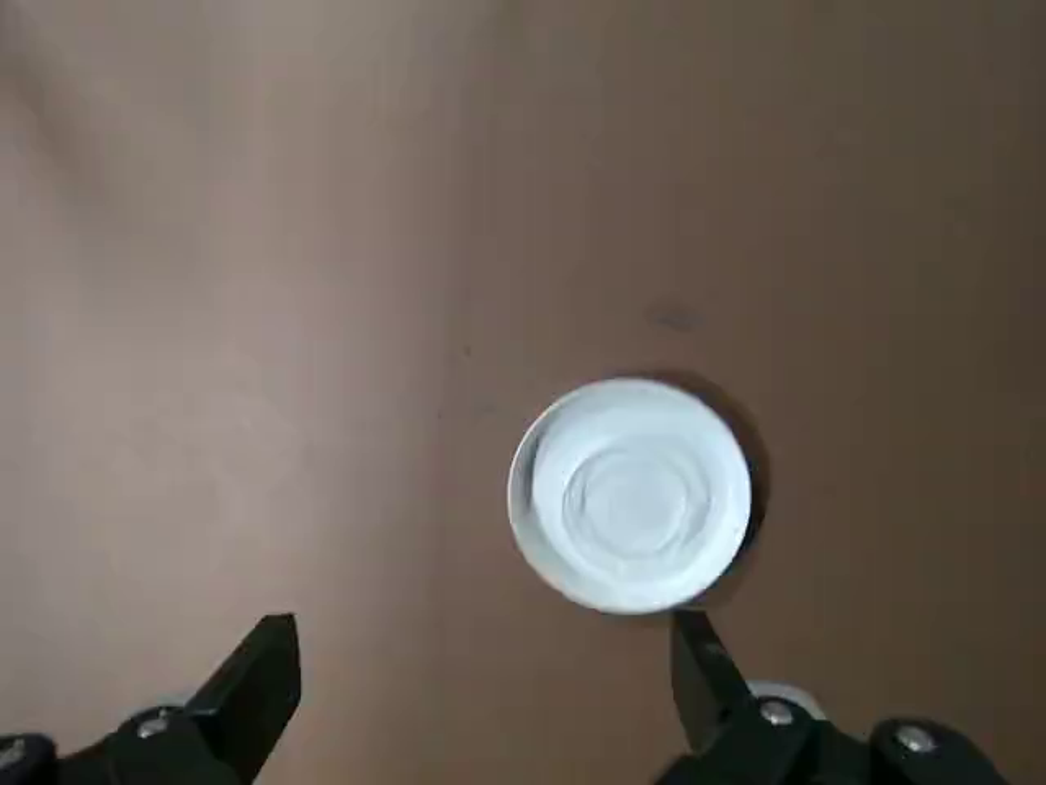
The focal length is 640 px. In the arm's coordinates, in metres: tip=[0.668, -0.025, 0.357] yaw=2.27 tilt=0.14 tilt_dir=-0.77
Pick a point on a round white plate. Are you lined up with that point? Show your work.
Round white plate: pixel (630, 483)
Where the gripper would land: (575, 408)
Error right in the image ≈ 0.043 m
Error up in the image ≈ -0.059 m
Image right, in the arm's axes = (cos(yaw), sin(yaw)) = (cos(2.27), sin(2.27)) = (-0.644, 0.765)
Image up, in the arm's axes = (-sin(yaw), cos(yaw)) = (-0.765, -0.644)
Move = error right * image right + error up * image up = 0.043 * (-0.644, 0.765) + (-0.059) * (-0.765, -0.644) = (0.017, 0.071) m
Target = tip + move = (0.668, -0.025) + (0.017, 0.071) = (0.685, 0.046) m
Length of the move = sqrt(0.017^2 + 0.071^2) = 0.073 m
Lined up (within 0.02 m)? 0.073 >= 0.02, so no
